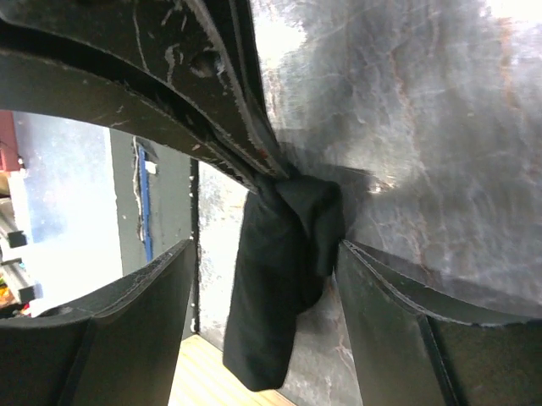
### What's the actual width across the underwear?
Around 4.3 cm

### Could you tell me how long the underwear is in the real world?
Around 10.1 cm

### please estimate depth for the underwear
Around 14.8 cm

